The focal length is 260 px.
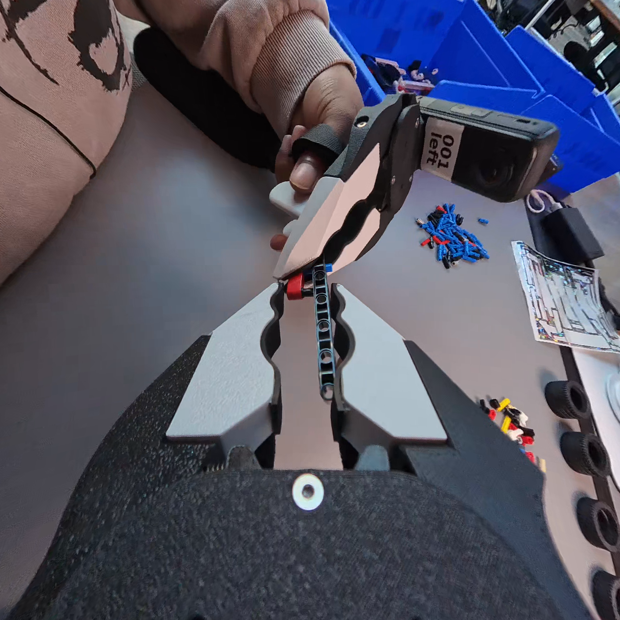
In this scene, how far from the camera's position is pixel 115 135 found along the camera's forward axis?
0.21m

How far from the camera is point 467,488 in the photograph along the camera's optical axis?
5.4 cm

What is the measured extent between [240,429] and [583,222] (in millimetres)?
687

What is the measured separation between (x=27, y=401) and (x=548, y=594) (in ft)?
0.75

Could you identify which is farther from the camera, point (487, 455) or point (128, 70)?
point (128, 70)

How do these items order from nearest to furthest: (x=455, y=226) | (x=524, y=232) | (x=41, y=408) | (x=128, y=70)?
(x=41, y=408), (x=128, y=70), (x=455, y=226), (x=524, y=232)

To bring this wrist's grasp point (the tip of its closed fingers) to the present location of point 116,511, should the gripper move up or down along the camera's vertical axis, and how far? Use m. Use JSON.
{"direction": "down", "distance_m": 0.053}

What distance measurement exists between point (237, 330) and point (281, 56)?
0.756 feet

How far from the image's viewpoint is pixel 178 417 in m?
0.07

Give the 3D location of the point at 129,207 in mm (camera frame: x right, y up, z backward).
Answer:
(-146, 82, -210)

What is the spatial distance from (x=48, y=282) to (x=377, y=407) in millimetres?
223

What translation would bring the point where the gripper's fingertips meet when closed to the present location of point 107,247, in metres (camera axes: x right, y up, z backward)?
(-0.151, 0.032, -0.041)

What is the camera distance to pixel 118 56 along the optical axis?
195 millimetres

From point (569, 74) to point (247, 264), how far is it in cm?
79.9

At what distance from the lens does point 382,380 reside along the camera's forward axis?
7.8cm

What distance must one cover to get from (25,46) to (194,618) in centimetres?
24.6

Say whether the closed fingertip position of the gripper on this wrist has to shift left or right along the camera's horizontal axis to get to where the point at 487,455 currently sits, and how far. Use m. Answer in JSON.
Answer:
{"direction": "right", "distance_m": 0.040}

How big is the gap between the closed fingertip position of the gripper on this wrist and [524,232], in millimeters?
476

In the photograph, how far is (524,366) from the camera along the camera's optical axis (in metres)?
0.32

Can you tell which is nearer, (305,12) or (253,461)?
(253,461)

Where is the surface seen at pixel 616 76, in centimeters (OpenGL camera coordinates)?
(285.0, 217.4, -242.0)

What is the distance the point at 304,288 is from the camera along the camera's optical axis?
5.84 inches

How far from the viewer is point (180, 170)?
9.39 inches

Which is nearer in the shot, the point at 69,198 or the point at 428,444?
the point at 428,444

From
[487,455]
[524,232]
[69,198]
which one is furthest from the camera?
[524,232]

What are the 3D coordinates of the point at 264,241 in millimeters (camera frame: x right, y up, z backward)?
(-43, 65, -246)

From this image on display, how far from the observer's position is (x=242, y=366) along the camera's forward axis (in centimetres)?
8.2
